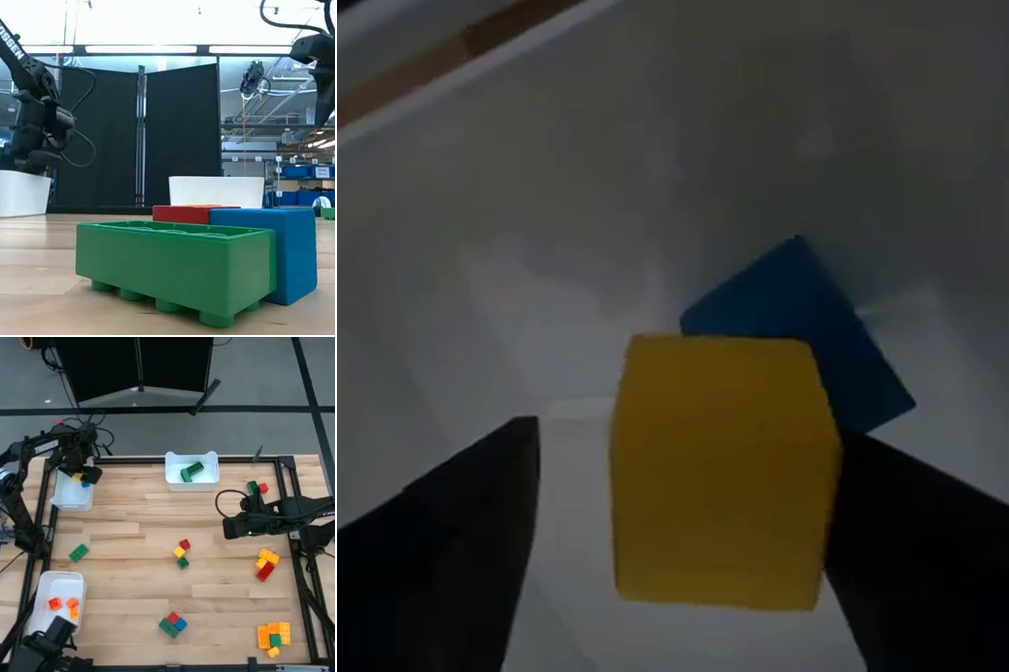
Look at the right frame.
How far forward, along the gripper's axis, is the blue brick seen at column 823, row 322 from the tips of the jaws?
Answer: 9 mm
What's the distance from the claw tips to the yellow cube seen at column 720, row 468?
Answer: 27 mm
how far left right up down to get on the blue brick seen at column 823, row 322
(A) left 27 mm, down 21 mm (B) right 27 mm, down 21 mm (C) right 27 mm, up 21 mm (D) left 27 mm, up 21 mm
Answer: (C)
